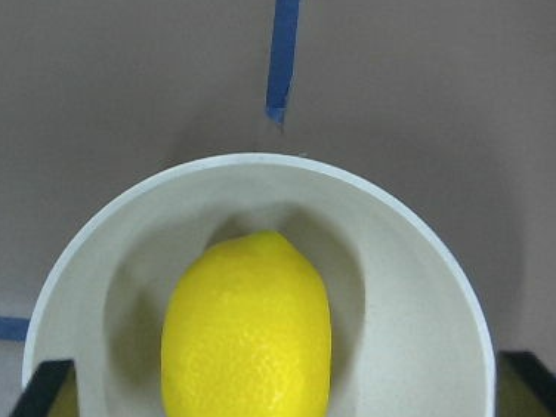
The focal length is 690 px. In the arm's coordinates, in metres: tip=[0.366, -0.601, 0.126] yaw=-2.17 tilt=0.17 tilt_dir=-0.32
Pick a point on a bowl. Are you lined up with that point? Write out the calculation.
Bowl: at (413, 352)
Going straight down, the gripper lands at: (277, 306)
Error right in the picture ≈ 0.051 m
Error up in the picture ≈ -0.023 m
Picture right, in the arm's axes = (cos(yaw), sin(yaw)) = (cos(-2.17), sin(-2.17)) = (-0.564, -0.826)
Picture up, in the arm's axes = (-sin(yaw), cos(yaw)) = (0.826, -0.564)
Move = error right × picture right + error up × picture up = 0.051 × (-0.564, -0.826) + (-0.023) × (0.826, -0.564) = (-0.048, -0.029) m
New position = tip + move = (0.366, -0.601) + (-0.048, -0.029) = (0.318, -0.630) m
Length of the move = √((-0.048)² + (-0.029)²) = 0.056 m
Lined up (within 0.02 m)? 0.056 ≥ 0.02, so no
